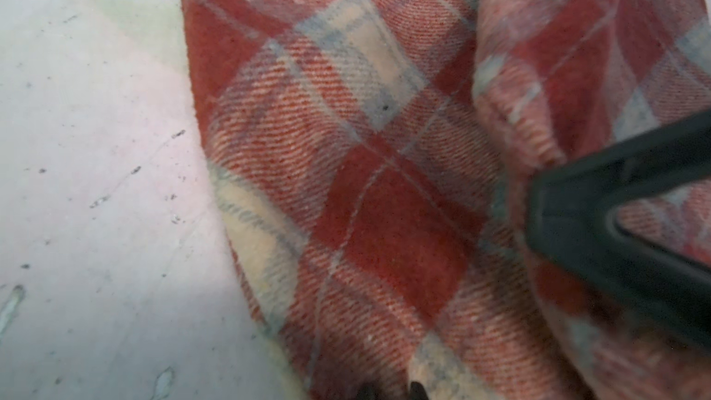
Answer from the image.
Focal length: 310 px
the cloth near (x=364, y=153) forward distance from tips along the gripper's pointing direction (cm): 4.1
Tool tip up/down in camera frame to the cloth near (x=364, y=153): up
